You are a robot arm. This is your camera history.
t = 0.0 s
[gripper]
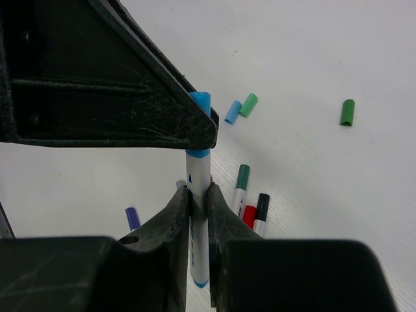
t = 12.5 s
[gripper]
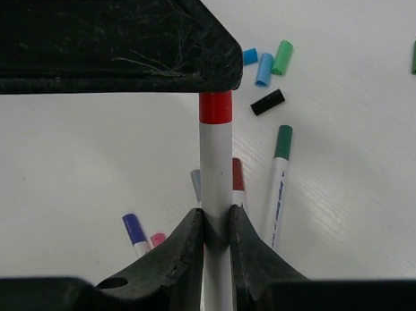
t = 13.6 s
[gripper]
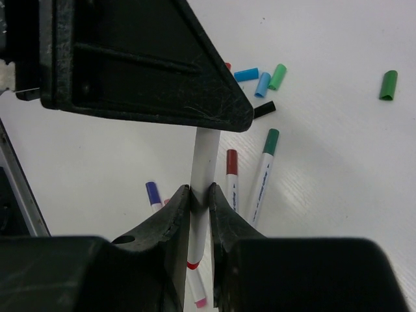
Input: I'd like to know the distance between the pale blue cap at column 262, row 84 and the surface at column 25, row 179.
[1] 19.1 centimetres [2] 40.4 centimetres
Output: [2] 40.4 centimetres
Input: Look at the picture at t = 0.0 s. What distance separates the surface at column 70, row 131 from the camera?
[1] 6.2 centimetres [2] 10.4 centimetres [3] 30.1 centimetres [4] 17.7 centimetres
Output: [2] 10.4 centimetres
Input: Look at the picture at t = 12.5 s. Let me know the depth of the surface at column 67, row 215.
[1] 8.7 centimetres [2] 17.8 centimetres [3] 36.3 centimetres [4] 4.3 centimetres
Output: [3] 36.3 centimetres
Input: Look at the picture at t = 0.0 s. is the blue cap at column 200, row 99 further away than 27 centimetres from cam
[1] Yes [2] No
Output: [2] No
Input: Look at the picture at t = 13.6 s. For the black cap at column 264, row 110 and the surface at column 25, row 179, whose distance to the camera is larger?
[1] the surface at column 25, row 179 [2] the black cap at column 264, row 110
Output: [1] the surface at column 25, row 179
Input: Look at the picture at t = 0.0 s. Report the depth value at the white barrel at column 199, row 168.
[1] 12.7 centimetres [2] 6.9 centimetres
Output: [1] 12.7 centimetres
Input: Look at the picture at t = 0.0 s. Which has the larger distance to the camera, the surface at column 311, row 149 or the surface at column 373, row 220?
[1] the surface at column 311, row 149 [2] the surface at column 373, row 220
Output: [1] the surface at column 311, row 149
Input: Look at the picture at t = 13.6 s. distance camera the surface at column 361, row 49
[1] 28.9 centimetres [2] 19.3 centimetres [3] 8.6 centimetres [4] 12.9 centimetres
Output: [1] 28.9 centimetres
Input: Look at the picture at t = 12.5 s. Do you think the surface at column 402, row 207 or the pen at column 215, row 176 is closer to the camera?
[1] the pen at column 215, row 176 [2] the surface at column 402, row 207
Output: [1] the pen at column 215, row 176
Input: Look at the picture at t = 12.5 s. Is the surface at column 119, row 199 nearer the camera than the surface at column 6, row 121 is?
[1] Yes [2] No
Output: [1] Yes
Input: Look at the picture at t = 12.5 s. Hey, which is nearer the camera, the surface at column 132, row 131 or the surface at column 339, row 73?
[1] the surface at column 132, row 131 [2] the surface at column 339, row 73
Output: [2] the surface at column 339, row 73
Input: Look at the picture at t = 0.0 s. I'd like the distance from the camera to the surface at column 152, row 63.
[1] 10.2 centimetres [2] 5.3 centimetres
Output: [1] 10.2 centimetres
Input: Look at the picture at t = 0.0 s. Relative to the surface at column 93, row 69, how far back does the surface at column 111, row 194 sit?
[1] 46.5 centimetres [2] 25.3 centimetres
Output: [2] 25.3 centimetres
